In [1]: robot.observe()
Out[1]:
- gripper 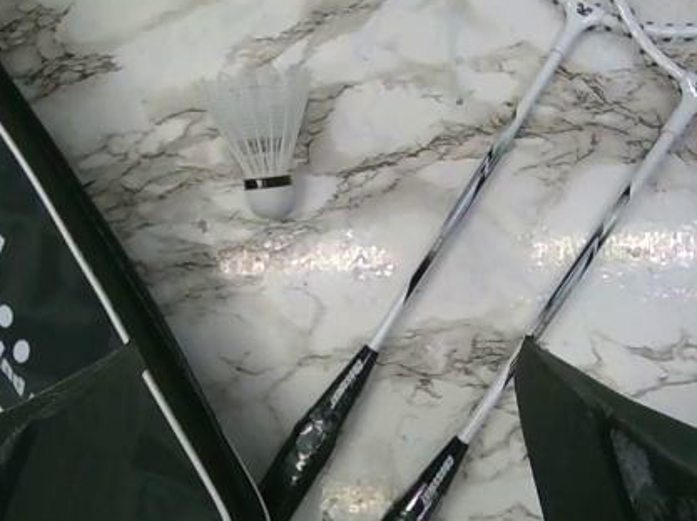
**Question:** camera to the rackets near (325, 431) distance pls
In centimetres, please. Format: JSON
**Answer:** {"answer_cm": 34.3}

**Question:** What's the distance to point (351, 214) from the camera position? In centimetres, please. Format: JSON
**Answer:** {"answer_cm": 37.1}

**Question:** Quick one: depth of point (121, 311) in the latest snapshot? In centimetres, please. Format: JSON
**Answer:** {"answer_cm": 32.3}

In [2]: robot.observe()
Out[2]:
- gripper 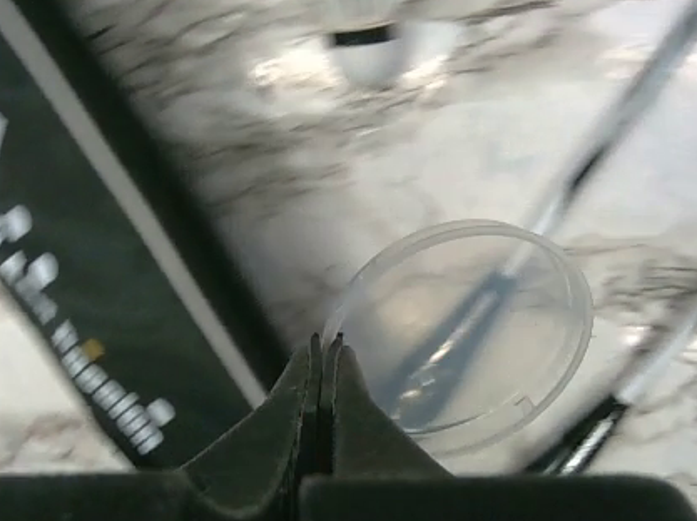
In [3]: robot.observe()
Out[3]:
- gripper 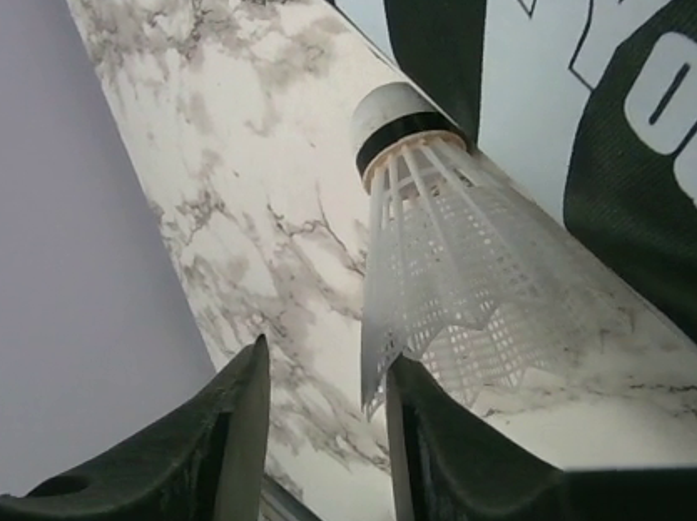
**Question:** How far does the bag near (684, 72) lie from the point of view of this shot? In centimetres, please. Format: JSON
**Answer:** {"answer_cm": 7.3}

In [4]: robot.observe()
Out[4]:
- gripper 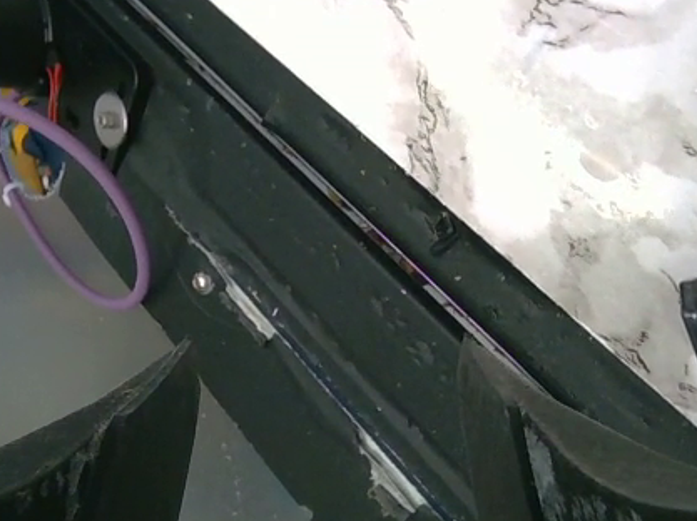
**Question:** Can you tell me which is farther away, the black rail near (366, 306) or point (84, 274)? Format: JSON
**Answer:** {"answer": "point (84, 274)"}

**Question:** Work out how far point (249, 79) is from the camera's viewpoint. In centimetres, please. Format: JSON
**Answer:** {"answer_cm": 28.9}

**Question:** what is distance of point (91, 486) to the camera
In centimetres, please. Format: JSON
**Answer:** {"answer_cm": 8.7}

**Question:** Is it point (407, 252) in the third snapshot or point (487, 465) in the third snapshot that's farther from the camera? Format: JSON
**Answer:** {"answer": "point (407, 252) in the third snapshot"}

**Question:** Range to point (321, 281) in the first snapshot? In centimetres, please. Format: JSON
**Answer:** {"answer_cm": 37.2}

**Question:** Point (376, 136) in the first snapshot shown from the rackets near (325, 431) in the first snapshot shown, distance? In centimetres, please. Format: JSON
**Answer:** {"answer_cm": 16.5}

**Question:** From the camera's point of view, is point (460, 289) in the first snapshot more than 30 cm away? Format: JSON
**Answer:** {"answer": true}

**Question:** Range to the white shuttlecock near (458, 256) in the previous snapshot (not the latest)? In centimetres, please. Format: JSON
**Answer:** {"answer_cm": 12.8}

